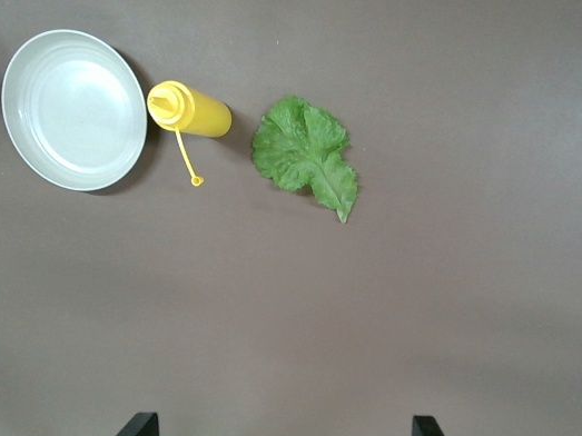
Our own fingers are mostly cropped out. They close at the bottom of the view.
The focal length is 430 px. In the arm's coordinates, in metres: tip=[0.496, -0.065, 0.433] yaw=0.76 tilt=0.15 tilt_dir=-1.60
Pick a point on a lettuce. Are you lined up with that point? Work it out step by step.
Lettuce: at (298, 141)
Going straight down, the gripper lands at: (341, 241)
Error right in the image: about -0.054 m
Error up in the image: about 0.131 m
Image right, in the arm's axes = (cos(yaw), sin(yaw)) = (cos(0.76), sin(0.76)) = (0.725, 0.689)
Image up, in the arm's axes = (-sin(yaw), cos(yaw)) = (-0.689, 0.725)
Move = error right * image right + error up * image up = -0.054 * (0.725, 0.689) + 0.131 * (-0.689, 0.725) = (-0.129, 0.058) m
New position = tip + move = (0.496, -0.065) + (-0.129, 0.058) = (0.367, -0.007) m
Length of the move = sqrt((-0.129)^2 + 0.058^2) = 0.141 m
Lined up (within 0.02 m)? 0.141 >= 0.02, so no
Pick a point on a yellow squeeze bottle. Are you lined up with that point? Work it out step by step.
Yellow squeeze bottle: at (177, 106)
Going straight down, the gripper lands at: (341, 241)
Error right in the image: about -0.153 m
Error up in the image: about 0.158 m
Image right, in the arm's axes = (cos(yaw), sin(yaw)) = (cos(0.76), sin(0.76)) = (0.725, 0.689)
Image up, in the arm's axes = (-sin(yaw), cos(yaw)) = (-0.689, 0.725)
Move = error right * image right + error up * image up = -0.153 * (0.725, 0.689) + 0.158 * (-0.689, 0.725) = (-0.220, 0.009) m
New position = tip + move = (0.496, -0.065) + (-0.220, 0.009) = (0.276, -0.056) m
Length of the move = sqrt((-0.220)^2 + 0.009^2) = 0.220 m
Lined up (within 0.02 m)? 0.220 >= 0.02, so no
